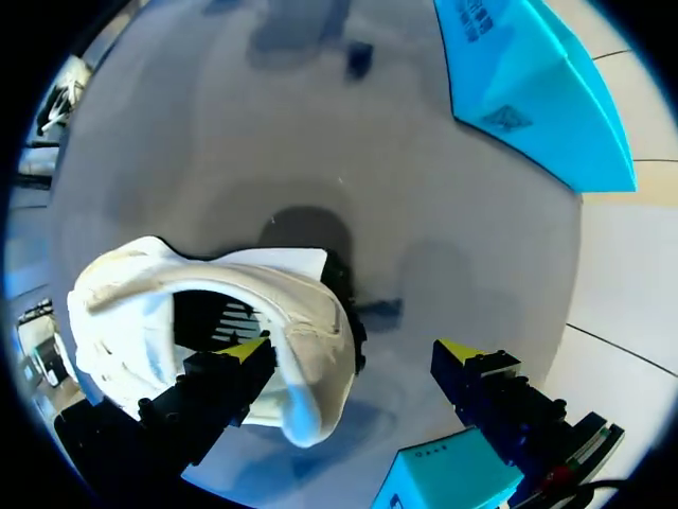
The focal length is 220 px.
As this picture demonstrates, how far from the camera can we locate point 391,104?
0.162 metres

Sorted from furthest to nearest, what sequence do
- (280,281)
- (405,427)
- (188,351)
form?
(405,427)
(188,351)
(280,281)

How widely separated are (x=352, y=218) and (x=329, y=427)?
141mm

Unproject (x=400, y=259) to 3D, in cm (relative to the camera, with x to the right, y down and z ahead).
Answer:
(3.9, -0.1, 18.2)

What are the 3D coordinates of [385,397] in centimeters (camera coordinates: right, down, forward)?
(3.2, 14.1, 19.9)

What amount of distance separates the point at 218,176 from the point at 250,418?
16.9cm

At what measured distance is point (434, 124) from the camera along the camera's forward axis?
172 millimetres

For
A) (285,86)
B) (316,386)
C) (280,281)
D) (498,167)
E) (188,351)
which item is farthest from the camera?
(498,167)

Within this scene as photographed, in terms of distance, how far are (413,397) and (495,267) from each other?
16.5 centimetres

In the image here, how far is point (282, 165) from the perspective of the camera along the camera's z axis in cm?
15.5

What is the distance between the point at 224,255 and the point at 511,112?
0.902ft

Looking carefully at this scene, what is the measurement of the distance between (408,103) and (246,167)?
153mm

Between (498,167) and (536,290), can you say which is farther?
(536,290)

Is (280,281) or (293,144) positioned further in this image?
(293,144)

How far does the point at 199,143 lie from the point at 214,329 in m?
0.151

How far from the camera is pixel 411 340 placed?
194 mm

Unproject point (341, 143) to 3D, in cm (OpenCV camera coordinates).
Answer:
(-1.0, -9.3, 16.0)

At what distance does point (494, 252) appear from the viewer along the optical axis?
0.658 ft

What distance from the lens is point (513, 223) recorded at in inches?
7.96

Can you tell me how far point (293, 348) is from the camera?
0.226 feet

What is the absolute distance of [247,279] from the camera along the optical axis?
3.38 inches

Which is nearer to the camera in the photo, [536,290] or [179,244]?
[179,244]

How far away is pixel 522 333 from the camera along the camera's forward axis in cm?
23.1
